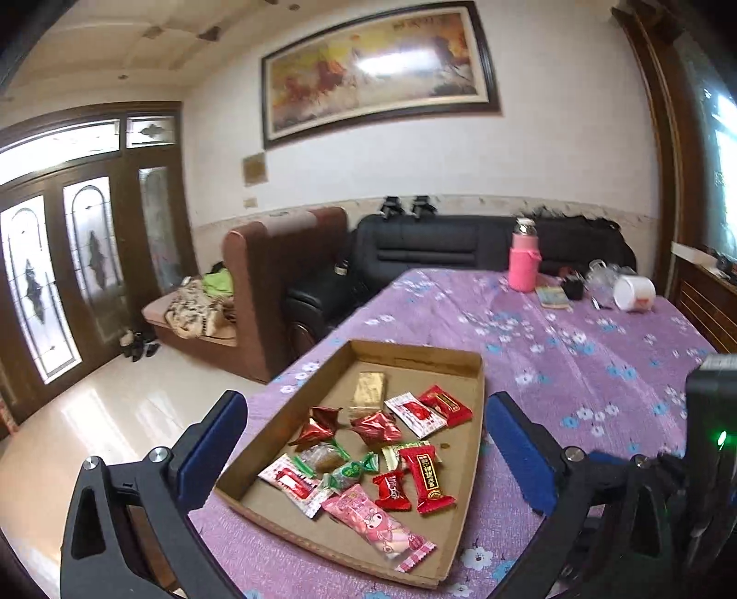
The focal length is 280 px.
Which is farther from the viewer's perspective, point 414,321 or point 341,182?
point 341,182

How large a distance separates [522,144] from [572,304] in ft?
4.60

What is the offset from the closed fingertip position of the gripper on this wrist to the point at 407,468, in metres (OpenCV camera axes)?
(0.039, 0.115, 0.106)

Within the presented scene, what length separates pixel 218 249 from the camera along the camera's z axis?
2.79m

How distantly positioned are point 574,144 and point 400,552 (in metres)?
2.09

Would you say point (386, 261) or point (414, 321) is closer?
point (414, 321)

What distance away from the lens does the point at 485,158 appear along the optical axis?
59.72 inches

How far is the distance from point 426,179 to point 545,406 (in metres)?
1.75

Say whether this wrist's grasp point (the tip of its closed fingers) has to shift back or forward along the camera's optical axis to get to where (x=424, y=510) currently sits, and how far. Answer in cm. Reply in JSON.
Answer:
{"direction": "forward", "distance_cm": 6.5}

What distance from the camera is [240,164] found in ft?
7.45

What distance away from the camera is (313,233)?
1683 mm

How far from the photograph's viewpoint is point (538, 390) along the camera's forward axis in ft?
1.08

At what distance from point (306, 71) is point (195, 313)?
2.08m

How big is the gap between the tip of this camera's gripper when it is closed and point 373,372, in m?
0.27

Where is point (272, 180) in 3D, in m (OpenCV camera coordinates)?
(-0.824, -1.134, 2.203)

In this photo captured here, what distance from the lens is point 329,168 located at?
6.445 ft

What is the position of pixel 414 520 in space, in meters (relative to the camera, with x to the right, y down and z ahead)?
(0.042, 0.183, 0.194)

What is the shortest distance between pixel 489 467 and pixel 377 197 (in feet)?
6.35

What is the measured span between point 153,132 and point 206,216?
4.322ft

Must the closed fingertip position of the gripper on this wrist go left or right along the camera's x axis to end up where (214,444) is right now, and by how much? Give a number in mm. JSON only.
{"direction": "left", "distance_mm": 49}

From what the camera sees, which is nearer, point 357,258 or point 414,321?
point 414,321

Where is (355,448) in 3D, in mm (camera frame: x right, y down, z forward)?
(-12, 150, 280)

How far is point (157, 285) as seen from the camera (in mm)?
2475

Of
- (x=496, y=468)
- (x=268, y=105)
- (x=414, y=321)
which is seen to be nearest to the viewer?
(x=496, y=468)

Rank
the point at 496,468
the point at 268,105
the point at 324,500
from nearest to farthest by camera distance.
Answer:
1. the point at 324,500
2. the point at 496,468
3. the point at 268,105

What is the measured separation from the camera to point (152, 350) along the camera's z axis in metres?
2.07

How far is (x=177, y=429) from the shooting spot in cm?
127.2
